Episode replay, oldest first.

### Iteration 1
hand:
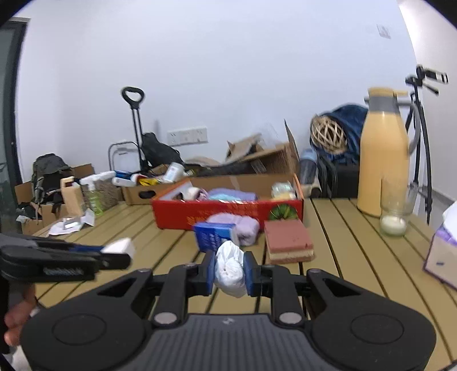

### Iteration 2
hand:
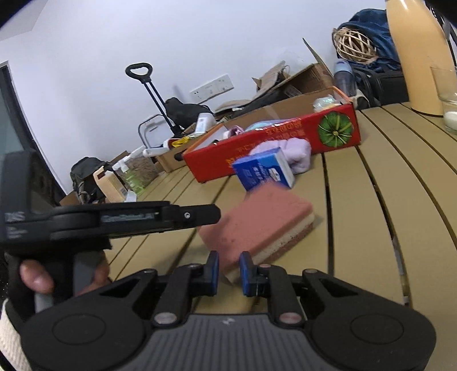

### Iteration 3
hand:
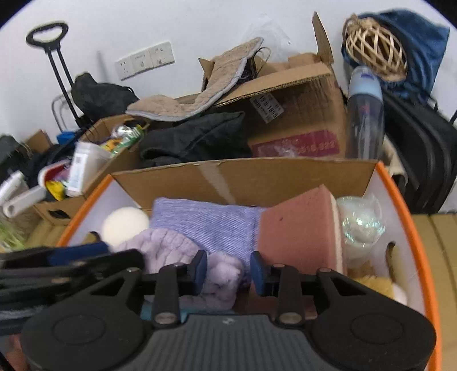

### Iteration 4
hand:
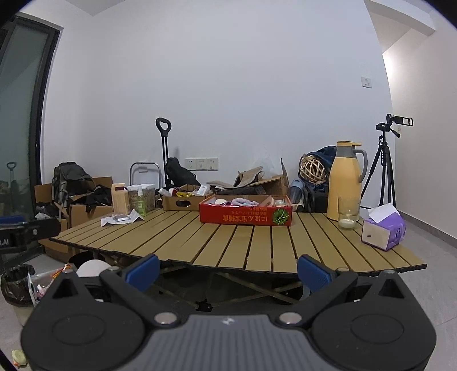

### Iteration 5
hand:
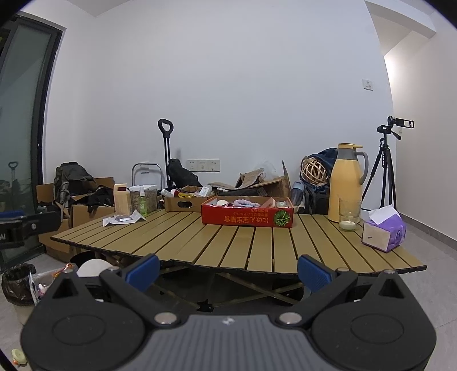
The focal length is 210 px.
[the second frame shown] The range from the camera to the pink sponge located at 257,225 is 192 millimeters.
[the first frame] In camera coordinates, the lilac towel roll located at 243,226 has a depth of 375 millimeters.
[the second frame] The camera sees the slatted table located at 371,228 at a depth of 158 millimeters.
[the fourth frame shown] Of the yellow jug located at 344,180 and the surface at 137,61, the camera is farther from the surface at 137,61.
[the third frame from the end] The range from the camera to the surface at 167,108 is 330 millimeters.
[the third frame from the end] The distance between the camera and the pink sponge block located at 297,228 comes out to 154 millimeters.
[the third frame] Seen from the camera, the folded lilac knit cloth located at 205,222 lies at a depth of 207 millimeters.
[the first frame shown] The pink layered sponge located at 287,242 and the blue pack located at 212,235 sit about 121 millimeters from each other.
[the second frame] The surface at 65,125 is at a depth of 1480 millimeters.
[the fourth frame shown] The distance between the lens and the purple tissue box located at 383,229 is 455 millimeters.
